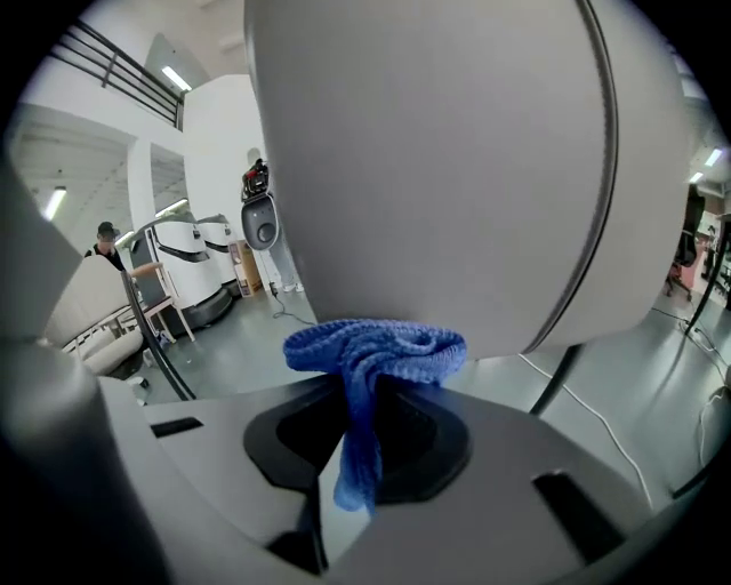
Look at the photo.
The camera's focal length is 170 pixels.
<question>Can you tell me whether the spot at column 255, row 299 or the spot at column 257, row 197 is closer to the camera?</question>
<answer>spot at column 257, row 197</answer>
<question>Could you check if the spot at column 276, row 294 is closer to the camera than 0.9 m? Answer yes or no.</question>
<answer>No.</answer>
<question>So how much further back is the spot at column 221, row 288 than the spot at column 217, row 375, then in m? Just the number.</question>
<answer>0.83</answer>
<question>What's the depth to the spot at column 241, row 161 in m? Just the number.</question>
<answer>1.63</answer>
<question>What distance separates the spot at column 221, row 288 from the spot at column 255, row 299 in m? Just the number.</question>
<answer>0.42</answer>
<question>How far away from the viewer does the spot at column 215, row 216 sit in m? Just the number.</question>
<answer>1.60</answer>
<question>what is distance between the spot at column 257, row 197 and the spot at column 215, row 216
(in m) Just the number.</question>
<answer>1.11</answer>
